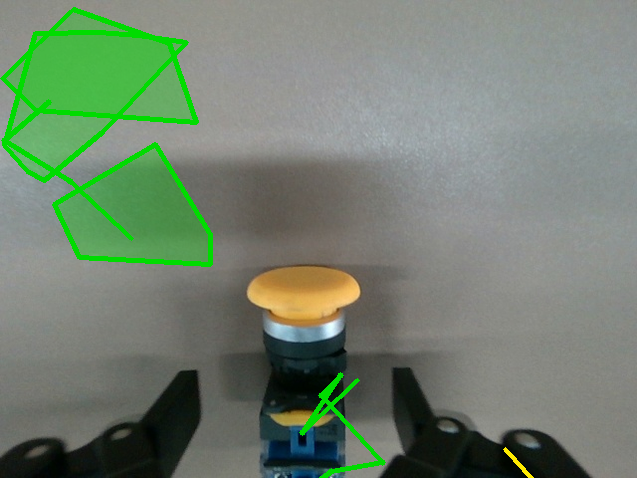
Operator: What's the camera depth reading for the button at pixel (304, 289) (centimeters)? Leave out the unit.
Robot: 13
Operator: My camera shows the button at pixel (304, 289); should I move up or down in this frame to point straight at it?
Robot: up
